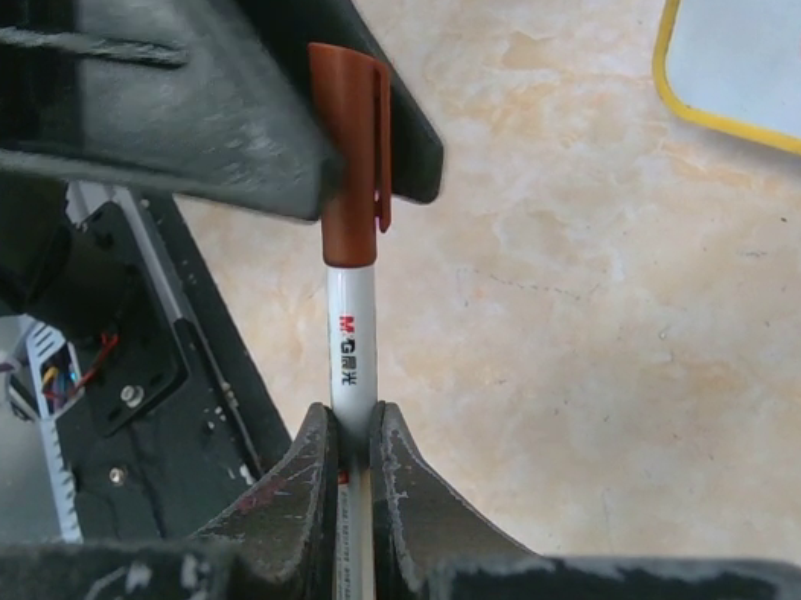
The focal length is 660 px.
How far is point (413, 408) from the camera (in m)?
0.332
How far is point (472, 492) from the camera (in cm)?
30.1
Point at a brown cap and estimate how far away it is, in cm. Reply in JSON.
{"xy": [349, 76], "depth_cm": 12.0}
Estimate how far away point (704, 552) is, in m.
0.250
